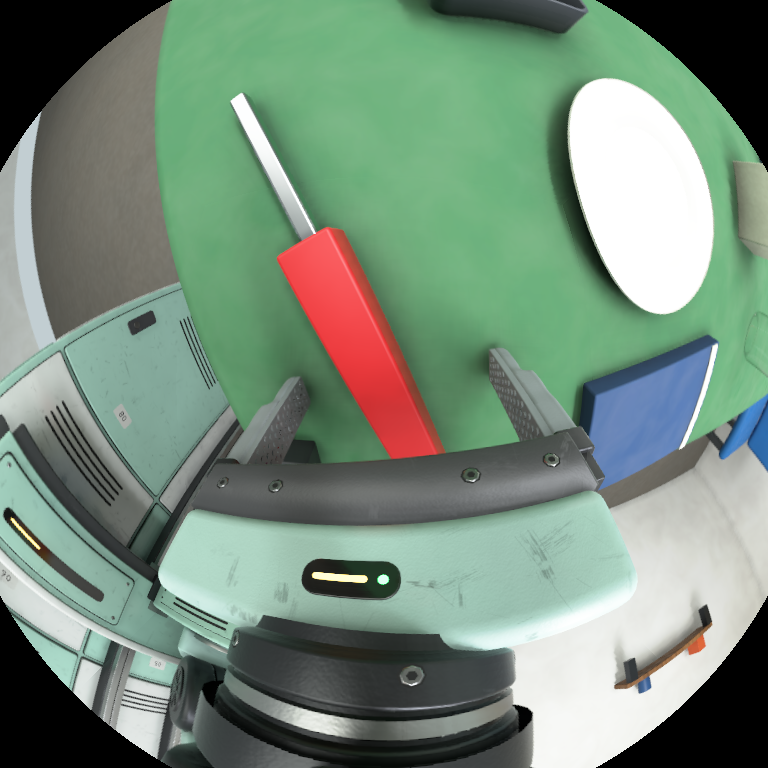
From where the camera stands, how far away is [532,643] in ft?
3.06

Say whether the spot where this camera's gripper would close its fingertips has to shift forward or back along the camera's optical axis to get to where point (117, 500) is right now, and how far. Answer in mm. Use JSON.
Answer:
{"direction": "forward", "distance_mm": 50}

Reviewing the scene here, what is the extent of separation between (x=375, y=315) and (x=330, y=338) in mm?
23

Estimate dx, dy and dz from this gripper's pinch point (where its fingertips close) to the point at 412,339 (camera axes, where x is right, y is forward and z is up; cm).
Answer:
(1.0, -0.8, 2.1)

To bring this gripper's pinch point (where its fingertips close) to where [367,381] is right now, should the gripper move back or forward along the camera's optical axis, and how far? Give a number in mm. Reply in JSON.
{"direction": "back", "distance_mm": 25}

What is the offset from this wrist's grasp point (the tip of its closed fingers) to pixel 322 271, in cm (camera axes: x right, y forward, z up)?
(-3.2, -5.0, 4.3)

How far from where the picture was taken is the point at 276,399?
0.14 m

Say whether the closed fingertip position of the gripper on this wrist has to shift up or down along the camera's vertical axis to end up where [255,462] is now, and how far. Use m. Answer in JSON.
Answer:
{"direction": "down", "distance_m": 0.037}

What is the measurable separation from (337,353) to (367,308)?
1.02 inches

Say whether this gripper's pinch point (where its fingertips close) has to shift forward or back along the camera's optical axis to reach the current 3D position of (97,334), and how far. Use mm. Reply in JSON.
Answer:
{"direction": "forward", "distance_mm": 51}

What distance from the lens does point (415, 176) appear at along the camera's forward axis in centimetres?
10.0

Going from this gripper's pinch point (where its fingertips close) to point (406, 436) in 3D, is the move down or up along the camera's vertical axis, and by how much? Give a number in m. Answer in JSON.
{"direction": "down", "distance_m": 0.033}

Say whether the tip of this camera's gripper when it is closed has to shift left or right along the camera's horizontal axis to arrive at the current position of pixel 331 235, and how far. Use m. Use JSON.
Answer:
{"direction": "left", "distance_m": 0.027}

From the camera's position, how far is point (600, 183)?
7.5cm

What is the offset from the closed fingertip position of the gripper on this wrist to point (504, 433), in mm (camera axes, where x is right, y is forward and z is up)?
(81, 22, -40)

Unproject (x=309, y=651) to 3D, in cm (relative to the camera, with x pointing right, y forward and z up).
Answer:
(-1.0, 2.2, -3.7)

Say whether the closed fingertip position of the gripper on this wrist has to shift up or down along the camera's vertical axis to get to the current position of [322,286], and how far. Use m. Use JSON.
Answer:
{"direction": "up", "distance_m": 0.038}

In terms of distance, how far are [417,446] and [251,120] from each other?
7.93 inches

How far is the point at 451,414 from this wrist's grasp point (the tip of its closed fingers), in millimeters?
48

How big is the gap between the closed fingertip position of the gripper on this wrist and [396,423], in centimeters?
2.8
